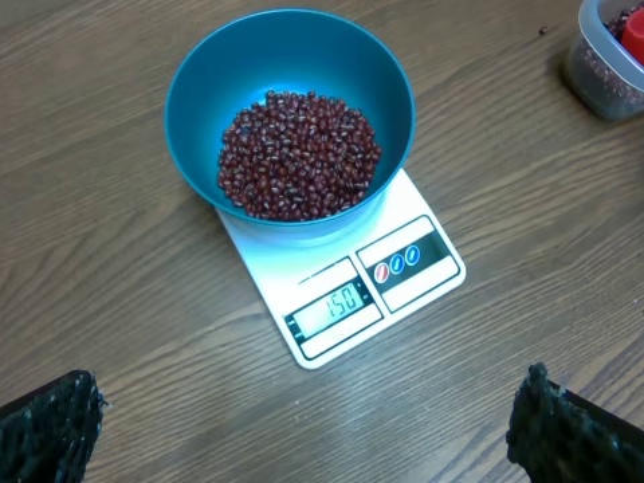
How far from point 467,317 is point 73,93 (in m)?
0.415

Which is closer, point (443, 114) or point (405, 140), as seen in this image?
point (405, 140)

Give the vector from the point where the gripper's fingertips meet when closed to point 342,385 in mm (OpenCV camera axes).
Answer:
(19, 77, 239)

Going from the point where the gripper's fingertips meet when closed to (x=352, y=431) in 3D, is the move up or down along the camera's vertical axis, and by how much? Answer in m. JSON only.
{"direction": "down", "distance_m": 0.107}

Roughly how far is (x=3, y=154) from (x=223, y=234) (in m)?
0.221

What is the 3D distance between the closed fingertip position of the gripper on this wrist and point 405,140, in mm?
229

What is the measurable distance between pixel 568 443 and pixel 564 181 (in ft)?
1.218

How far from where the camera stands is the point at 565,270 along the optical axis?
36.7 cm

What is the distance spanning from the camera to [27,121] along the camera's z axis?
40.1cm

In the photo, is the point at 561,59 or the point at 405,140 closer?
the point at 405,140

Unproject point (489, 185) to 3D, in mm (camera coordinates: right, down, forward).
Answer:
(148, -49, 390)

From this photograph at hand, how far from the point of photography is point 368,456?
319mm

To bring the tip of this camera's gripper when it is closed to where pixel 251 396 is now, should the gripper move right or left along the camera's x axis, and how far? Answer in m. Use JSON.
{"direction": "left", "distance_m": 0.051}

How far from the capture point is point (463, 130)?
40.8 centimetres

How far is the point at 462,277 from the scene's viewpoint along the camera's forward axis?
1.142 ft

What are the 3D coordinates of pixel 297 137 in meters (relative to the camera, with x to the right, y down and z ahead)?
(-0.019, -0.080, 0.335)

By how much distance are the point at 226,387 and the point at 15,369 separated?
0.165 m

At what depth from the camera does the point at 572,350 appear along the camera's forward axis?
0.346 meters

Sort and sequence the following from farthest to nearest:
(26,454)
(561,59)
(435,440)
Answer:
(561,59) → (435,440) → (26,454)

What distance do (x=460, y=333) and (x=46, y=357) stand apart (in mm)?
327

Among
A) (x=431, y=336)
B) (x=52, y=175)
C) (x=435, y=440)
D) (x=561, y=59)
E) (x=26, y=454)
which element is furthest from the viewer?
(x=561, y=59)

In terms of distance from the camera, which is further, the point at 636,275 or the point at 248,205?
the point at 636,275

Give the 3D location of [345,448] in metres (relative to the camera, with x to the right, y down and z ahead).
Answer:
(0.017, 0.153, 0.320)

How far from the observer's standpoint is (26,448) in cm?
7.1

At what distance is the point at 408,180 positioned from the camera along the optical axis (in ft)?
1.196

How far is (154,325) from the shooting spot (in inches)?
13.55

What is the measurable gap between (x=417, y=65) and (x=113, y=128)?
298 millimetres
